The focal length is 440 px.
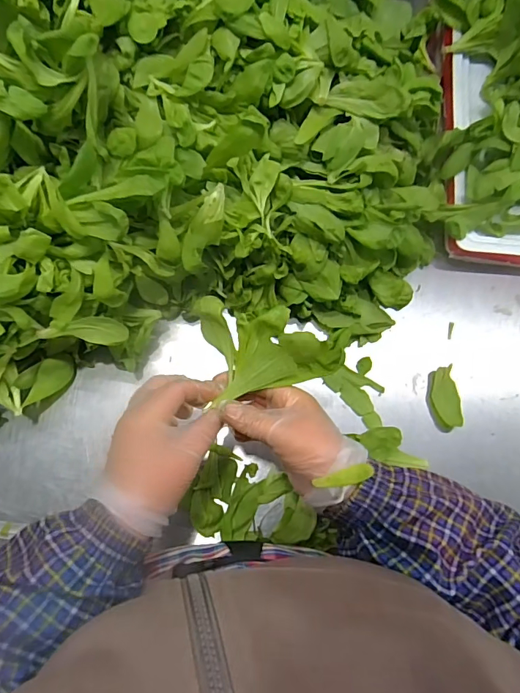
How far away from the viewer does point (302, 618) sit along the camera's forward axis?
22.0 centimetres

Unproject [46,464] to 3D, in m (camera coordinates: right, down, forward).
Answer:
(-0.234, 0.129, 0.484)

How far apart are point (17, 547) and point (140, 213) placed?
307mm

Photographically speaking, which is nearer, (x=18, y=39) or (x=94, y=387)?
(x=18, y=39)

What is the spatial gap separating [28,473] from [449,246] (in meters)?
0.550

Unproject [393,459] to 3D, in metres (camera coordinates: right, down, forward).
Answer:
(0.147, 0.125, 0.486)

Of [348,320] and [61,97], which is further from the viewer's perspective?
[348,320]

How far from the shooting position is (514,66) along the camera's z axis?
0.574 m

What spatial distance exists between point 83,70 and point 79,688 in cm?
44.9

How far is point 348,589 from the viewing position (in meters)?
0.244

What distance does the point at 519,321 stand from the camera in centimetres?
54.1

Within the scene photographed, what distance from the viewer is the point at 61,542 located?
295 millimetres

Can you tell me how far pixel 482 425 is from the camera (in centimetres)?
50.8

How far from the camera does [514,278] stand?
1.815ft

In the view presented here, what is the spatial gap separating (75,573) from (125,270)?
27.5 cm

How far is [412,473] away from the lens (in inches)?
13.52

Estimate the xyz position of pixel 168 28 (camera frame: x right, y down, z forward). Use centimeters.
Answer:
(-9.2, -32.1, 44.6)

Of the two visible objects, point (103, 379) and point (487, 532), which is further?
point (103, 379)

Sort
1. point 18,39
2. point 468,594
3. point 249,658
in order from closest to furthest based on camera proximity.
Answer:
point 249,658, point 468,594, point 18,39

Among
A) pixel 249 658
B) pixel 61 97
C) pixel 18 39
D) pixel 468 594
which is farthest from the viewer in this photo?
pixel 61 97

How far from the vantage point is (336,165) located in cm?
45.7

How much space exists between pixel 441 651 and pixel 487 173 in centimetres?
50.4

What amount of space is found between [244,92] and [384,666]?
457mm
